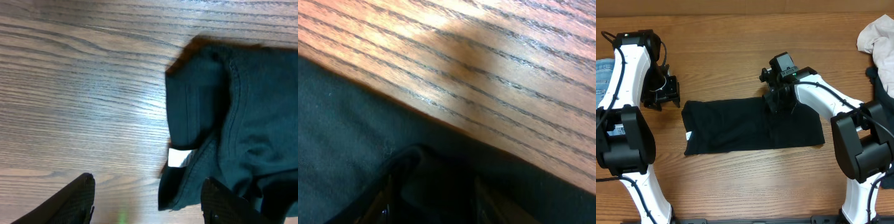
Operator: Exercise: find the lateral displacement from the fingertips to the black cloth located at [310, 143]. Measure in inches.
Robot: From here, 2.6 in to the left.
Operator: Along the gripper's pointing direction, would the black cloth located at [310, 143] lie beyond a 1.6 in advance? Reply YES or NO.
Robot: NO
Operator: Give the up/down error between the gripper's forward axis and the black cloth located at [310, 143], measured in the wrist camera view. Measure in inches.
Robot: About 0.4 in up.
